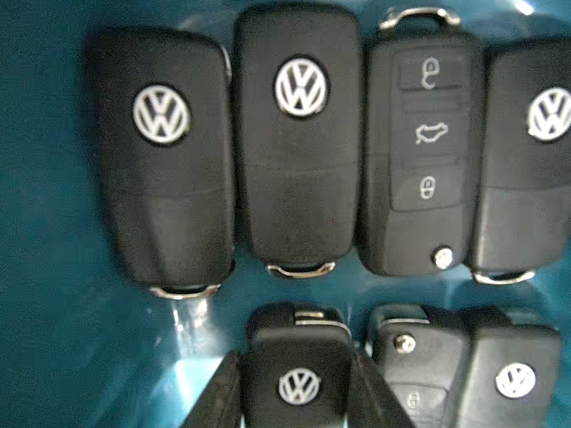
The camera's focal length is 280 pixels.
Operator: how far sideways is the car key at [299, 420] from the tool tip
Robot: 0.1 in right
Operator: Find the distance between the car key at [299, 420] and the camera.
Robot: roughly 3.4 in
